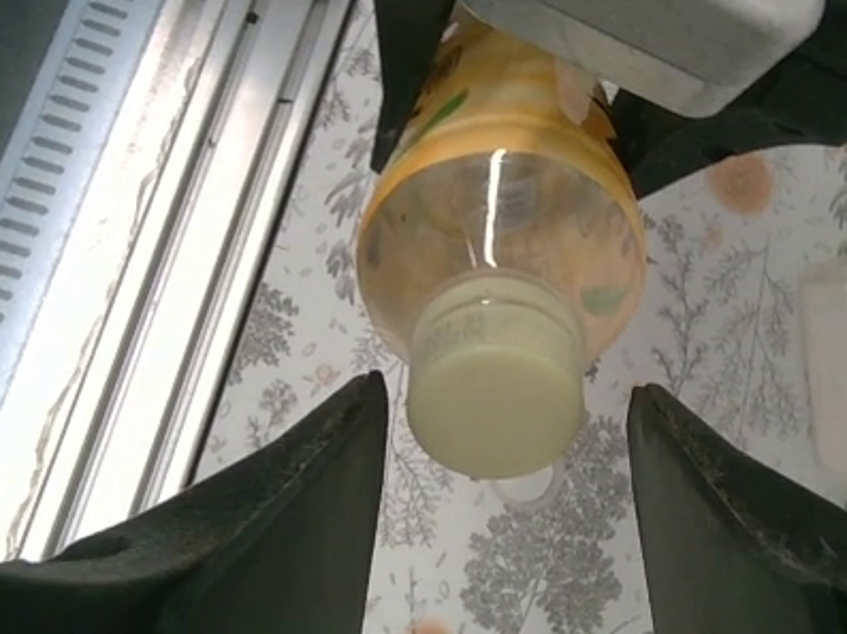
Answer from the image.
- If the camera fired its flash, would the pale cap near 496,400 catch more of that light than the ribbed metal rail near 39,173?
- yes
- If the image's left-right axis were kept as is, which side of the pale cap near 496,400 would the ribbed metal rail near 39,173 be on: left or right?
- left
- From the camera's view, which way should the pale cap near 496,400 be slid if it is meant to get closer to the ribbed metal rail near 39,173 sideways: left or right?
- left
